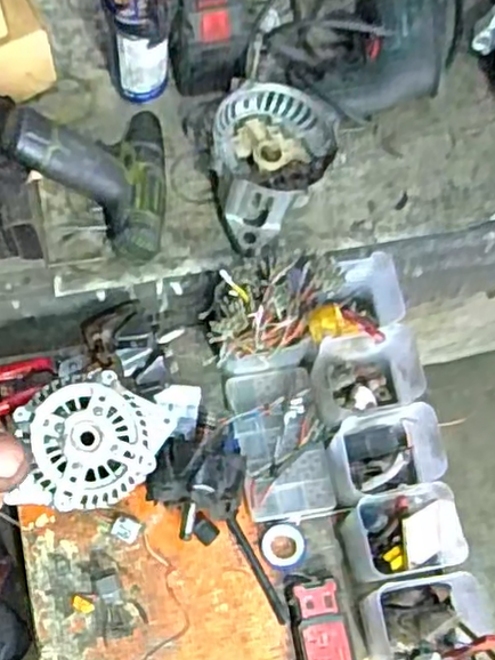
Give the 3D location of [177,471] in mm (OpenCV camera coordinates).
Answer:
(-73, 149, 751)

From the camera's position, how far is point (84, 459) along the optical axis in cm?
71.7

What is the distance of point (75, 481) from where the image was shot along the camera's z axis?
2.329ft

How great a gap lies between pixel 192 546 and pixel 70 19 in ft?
2.205

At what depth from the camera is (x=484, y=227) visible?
3.100 ft

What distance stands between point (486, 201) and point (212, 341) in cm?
37.9

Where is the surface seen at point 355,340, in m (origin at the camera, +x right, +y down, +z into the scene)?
(0.123, 0.021, 0.896)

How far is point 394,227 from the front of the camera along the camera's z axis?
937 mm

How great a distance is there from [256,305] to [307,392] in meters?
0.133

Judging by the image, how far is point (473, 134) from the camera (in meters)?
0.997

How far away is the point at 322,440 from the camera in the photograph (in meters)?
0.854

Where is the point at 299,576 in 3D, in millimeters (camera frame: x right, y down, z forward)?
(61, 283, 812)

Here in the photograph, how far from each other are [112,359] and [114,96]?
34.7cm

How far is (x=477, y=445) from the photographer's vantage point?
147.8cm

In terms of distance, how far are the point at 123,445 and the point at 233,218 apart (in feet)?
0.981

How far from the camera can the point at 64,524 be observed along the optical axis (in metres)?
0.813

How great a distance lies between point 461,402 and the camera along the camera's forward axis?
150.8 cm
